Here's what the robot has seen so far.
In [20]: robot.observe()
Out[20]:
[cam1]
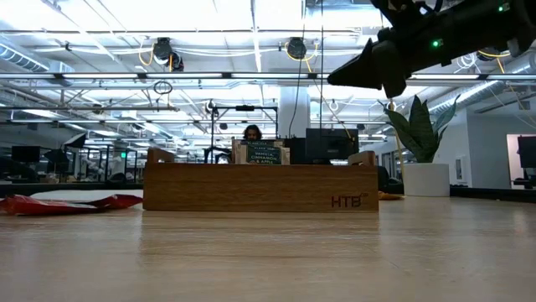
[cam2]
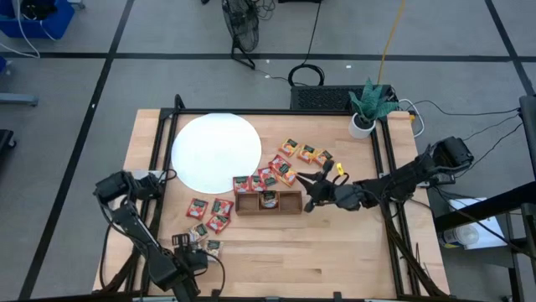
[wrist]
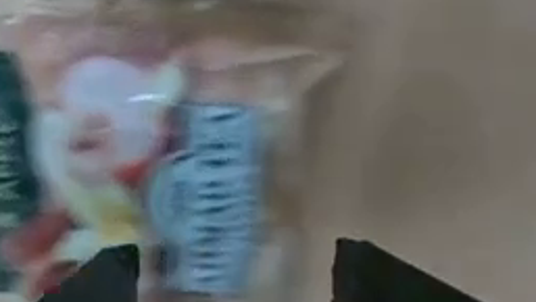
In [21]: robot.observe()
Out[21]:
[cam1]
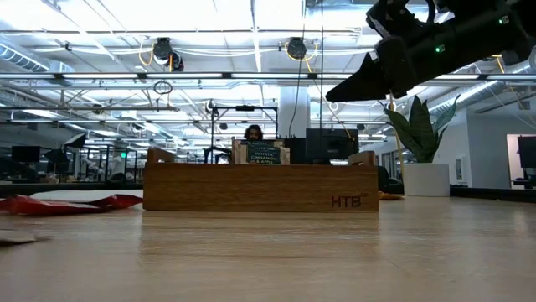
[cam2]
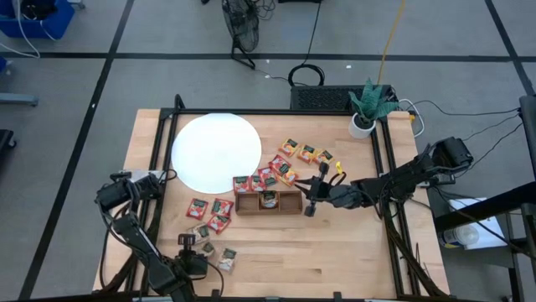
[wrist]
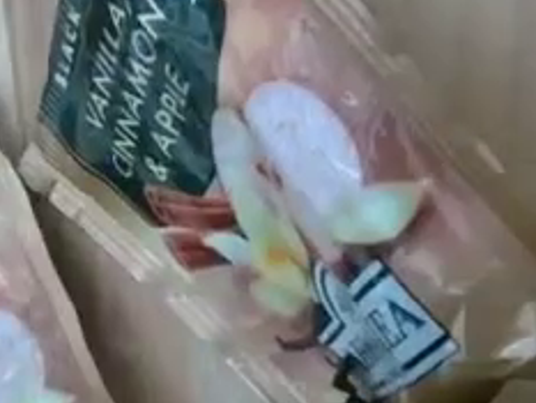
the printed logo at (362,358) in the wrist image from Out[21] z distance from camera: 9.0 cm
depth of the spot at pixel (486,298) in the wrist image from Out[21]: 8.1 cm
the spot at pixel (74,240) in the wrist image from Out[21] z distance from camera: 11.7 cm
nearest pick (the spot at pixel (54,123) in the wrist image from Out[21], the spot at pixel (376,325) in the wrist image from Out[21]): the spot at pixel (376,325) in the wrist image from Out[21]
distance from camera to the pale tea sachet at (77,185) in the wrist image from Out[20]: 11.8 cm
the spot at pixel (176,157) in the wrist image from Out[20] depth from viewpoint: 11.7 cm
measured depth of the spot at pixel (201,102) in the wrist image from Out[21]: 9.7 cm
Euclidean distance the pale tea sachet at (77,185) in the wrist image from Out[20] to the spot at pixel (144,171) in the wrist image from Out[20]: 1.3 cm
